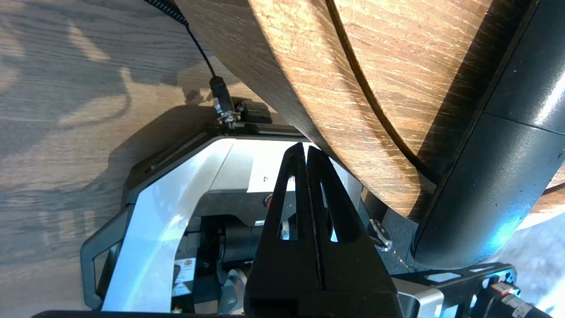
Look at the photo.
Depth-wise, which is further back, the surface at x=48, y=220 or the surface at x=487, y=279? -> The surface at x=48, y=220 is the farther one.
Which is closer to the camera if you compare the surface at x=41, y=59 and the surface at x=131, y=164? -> Looks like the surface at x=41, y=59.
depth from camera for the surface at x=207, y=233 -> Looks like 59.3 centimeters.
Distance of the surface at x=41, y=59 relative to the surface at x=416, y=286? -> ~74.8 centimeters
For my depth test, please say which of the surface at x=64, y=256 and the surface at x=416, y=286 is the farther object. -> The surface at x=64, y=256, I'd say.
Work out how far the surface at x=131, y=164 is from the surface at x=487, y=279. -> About 74.8 centimeters, straight-line.
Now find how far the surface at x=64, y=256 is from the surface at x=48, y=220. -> My estimate is 11.0 centimeters.
